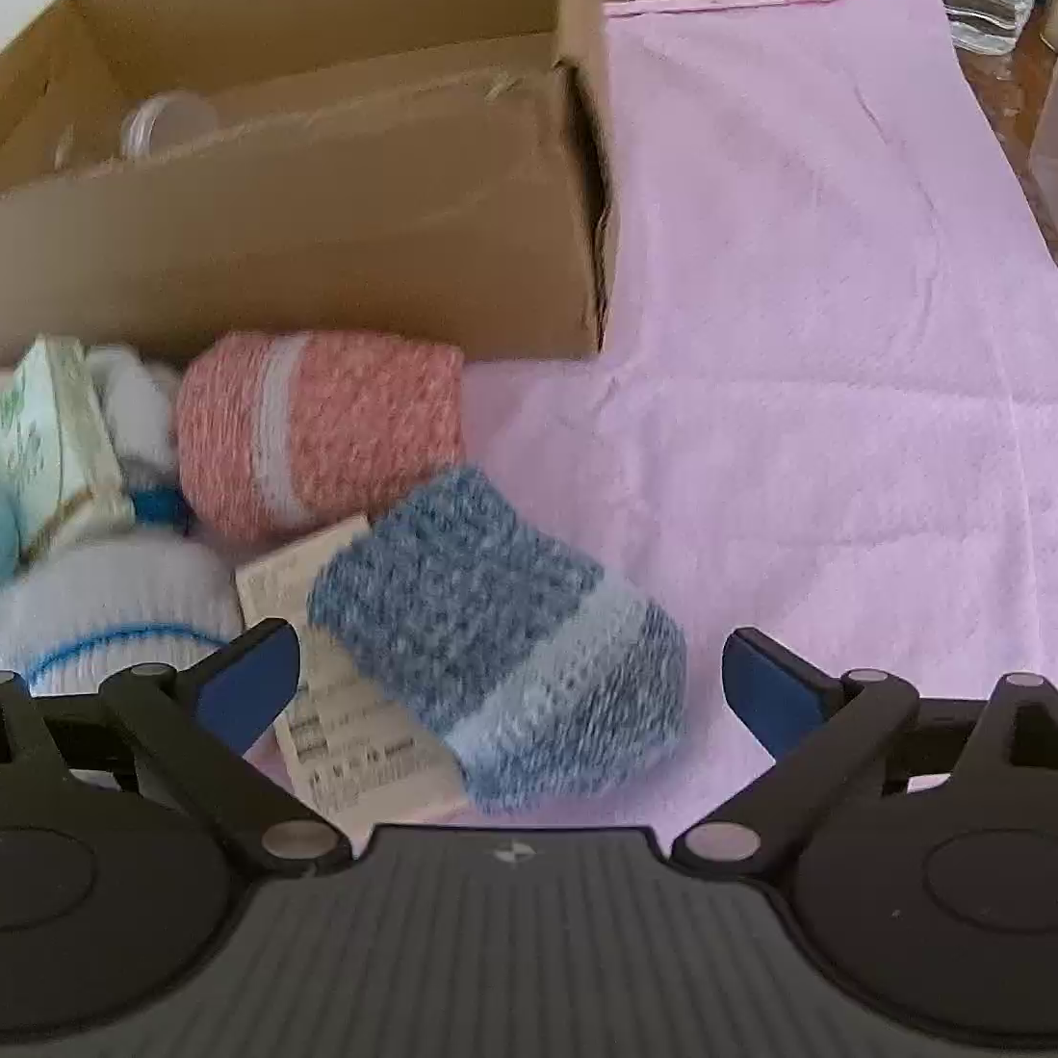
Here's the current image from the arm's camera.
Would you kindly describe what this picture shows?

A gripper with two open jaws is held over fuzzy blue and red knitted items and other small things, beside an open cardboard box on a pinkish-purple cloth.

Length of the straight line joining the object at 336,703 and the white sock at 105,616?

About 6.0 cm.

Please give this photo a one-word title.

Knitwear

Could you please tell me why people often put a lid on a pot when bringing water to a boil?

The lid keeps heat in, so the water boils sooner.

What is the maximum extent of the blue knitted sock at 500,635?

About 7.5 cm.

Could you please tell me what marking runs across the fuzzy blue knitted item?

A pale, whitish band

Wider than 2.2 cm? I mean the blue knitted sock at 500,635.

Yes.

